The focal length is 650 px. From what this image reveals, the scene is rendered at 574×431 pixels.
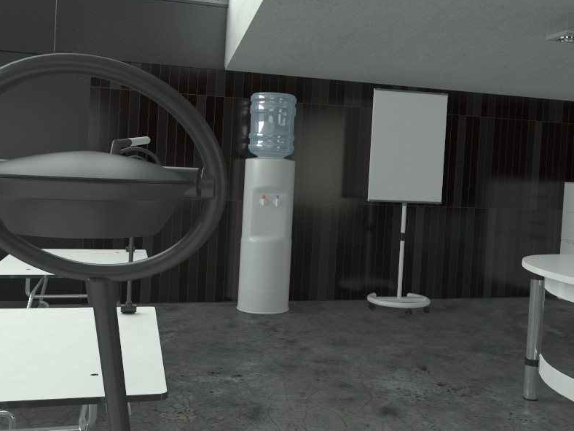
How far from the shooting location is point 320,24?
4.43 metres

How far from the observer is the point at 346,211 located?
582 centimetres

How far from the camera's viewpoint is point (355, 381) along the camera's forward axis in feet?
11.9

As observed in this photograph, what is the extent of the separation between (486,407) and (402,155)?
2.65m

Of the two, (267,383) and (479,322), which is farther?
(479,322)

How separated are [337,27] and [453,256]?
2.68 metres

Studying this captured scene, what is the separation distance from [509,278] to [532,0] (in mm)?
3131

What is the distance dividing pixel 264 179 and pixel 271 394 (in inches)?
83.9

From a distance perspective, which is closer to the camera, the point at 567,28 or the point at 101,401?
the point at 101,401

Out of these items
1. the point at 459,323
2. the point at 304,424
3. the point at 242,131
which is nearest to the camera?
the point at 304,424

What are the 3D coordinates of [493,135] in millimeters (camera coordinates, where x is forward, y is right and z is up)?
(6130, 1994, 773)

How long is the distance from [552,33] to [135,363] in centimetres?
403

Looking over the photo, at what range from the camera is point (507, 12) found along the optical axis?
13.7ft

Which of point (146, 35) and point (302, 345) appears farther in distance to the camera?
point (146, 35)

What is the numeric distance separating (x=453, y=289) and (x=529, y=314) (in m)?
2.82

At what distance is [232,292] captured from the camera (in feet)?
18.5

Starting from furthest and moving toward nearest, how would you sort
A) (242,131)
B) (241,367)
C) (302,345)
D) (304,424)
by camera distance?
(242,131) > (302,345) > (241,367) > (304,424)

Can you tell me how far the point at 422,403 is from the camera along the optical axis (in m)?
3.32

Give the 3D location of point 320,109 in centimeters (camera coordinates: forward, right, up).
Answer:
(569, 29, 94)

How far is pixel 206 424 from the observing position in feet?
9.78

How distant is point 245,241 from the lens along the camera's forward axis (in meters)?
5.26

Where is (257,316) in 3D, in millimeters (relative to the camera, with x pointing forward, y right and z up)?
(5157, -231, -793)

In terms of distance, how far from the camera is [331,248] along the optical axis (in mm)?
5823
